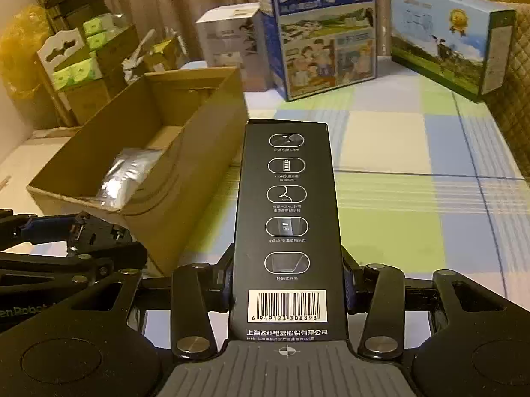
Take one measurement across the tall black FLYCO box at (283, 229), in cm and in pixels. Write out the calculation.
True size: about 3.8 cm
Opposite edges: (236, 229), (339, 231)
Size in pixels = sqrt((339 - 236)^2 + (231 - 229)^2) = 103 px
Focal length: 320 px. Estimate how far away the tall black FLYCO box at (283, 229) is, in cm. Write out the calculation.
Depth = focal length * true size / size in pixels = 320 * 3.8 / 103 = 11.8 cm
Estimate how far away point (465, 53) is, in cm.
54.9
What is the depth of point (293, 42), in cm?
57.7
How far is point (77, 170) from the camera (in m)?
0.432
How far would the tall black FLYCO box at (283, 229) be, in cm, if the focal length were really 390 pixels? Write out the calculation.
Depth = focal length * true size / size in pixels = 390 * 3.8 / 103 = 14.4 cm
